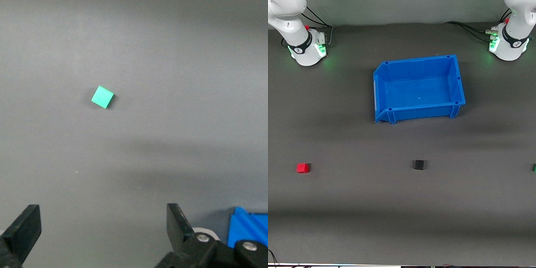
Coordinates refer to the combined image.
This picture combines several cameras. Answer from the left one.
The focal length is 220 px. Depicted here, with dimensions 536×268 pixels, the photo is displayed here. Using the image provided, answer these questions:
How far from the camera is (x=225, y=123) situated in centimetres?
51.7

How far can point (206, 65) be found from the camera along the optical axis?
1.605ft

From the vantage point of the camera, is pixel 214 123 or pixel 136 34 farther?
pixel 214 123

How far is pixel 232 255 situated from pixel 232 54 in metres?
0.48

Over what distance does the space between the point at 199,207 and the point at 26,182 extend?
1.444 ft

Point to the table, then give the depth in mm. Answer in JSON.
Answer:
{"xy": [103, 221], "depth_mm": 551}

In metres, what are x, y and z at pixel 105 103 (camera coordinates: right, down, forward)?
(-0.061, -0.066, 0.466)

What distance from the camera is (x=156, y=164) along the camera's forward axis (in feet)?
1.73

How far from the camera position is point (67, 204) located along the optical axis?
53.8 centimetres

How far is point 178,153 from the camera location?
1.722ft

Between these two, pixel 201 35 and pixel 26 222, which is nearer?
pixel 26 222

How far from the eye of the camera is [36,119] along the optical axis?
49.3cm

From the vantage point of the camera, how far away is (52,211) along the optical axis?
540mm

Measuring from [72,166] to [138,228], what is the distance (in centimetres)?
23.4

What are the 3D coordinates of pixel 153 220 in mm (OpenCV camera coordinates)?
(50, 223, 557)

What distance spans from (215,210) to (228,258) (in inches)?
19.86

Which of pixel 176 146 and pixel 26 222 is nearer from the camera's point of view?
pixel 26 222

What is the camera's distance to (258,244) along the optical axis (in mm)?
100
